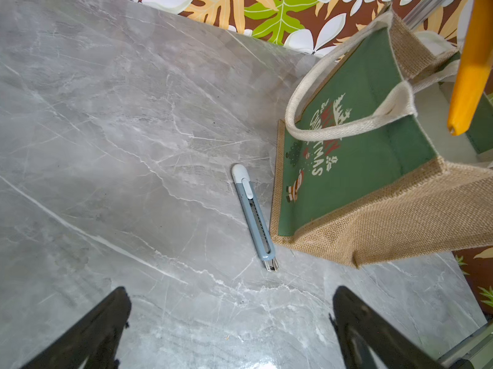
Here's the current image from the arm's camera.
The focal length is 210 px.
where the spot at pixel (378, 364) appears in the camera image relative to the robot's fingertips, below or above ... Below
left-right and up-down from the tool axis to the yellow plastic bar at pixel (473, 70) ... Right: 174 mm, then up: 88 mm
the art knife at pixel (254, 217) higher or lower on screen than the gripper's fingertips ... Higher
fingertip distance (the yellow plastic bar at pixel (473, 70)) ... 221 mm
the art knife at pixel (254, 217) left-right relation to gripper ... Right
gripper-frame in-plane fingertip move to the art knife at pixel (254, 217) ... Right: 37 mm, then down: 101 mm
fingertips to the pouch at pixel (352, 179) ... 189 mm
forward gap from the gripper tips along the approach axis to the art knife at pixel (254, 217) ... 200 mm
